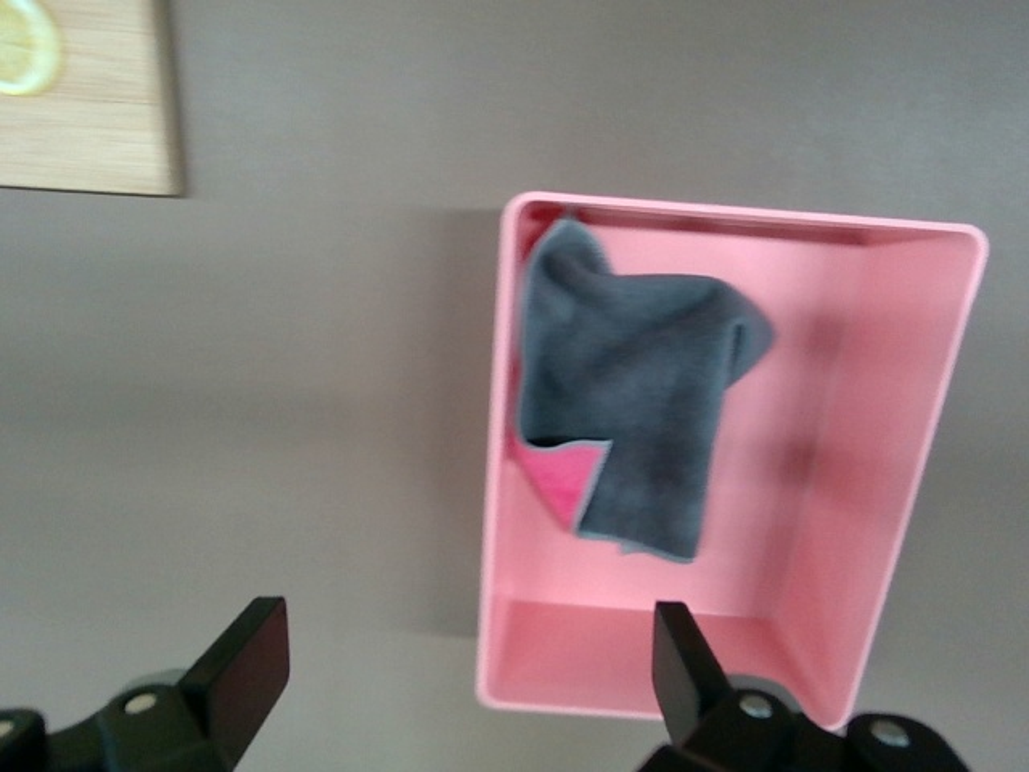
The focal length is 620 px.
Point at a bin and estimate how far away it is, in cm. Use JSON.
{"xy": [915, 467], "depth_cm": 34.8}
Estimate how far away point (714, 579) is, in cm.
48.2
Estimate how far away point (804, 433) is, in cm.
44.7
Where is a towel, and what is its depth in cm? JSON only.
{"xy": [635, 402], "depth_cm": 42.3}
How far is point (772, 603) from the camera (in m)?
0.49
